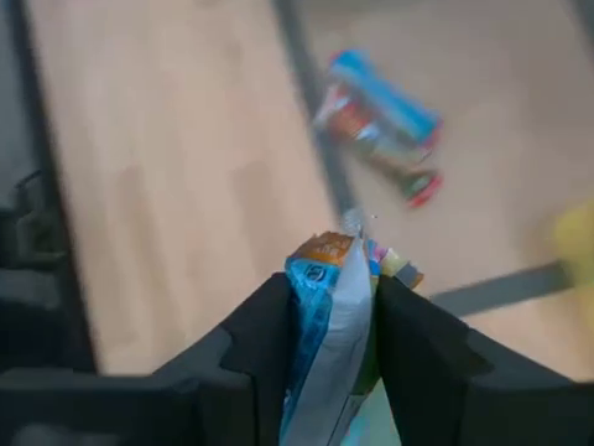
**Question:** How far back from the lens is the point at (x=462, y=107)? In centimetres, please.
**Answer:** 38.6

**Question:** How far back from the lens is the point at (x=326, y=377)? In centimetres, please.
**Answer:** 9.0

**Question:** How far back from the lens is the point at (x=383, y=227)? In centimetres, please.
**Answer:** 38.2

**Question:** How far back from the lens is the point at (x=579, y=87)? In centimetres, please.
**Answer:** 37.1

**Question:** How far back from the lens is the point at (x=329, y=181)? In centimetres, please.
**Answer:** 39.7

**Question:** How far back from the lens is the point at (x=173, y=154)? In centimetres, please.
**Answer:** 42.9

